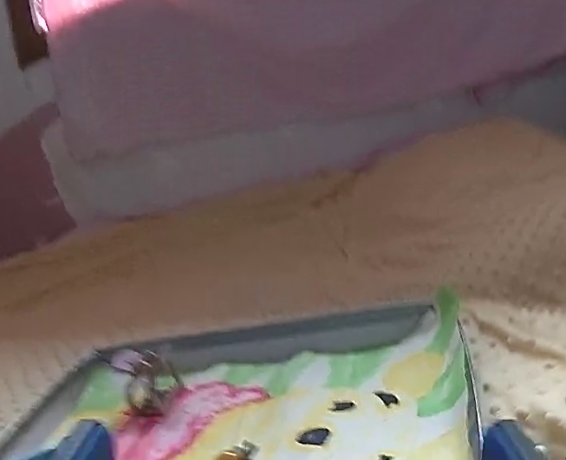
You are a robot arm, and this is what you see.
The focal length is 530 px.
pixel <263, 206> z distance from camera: 113.7 cm
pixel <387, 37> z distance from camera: 107.7 cm
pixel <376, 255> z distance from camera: 76.5 cm
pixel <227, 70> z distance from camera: 116.2 cm
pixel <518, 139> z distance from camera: 85.3 cm
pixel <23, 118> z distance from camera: 129.9 cm
